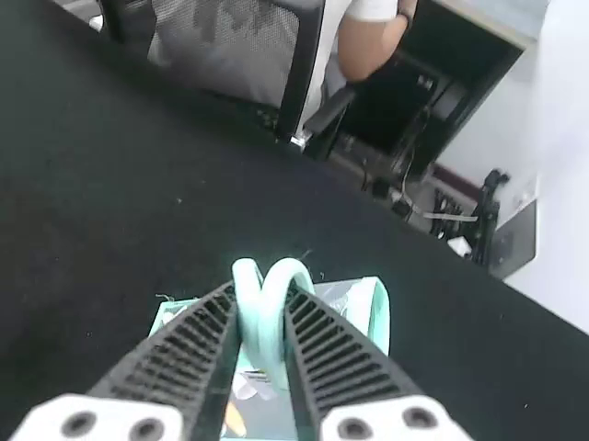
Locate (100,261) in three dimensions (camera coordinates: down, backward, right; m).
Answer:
(0.045, -0.420, -0.188)

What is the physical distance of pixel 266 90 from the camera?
745 millimetres

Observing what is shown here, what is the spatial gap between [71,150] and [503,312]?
1.841 feet

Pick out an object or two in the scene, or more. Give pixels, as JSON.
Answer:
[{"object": "pouch", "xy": [373, 313]}]

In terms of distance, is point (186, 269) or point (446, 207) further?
point (446, 207)

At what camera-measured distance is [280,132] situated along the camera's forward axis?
0.76 meters

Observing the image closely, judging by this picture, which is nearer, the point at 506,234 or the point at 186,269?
the point at 186,269

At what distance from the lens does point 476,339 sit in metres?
0.48

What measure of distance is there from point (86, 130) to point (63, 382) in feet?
1.02

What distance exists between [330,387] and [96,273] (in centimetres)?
37.8

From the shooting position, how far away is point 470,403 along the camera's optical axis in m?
0.43

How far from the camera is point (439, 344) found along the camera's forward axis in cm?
46.6

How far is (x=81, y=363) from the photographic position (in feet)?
1.17

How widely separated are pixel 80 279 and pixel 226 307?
0.34 metres

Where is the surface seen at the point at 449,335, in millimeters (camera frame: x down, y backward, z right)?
(136, -477, 183)

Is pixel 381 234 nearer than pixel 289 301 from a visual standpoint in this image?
No

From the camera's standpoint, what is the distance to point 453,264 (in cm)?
54.8

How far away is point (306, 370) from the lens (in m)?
0.09
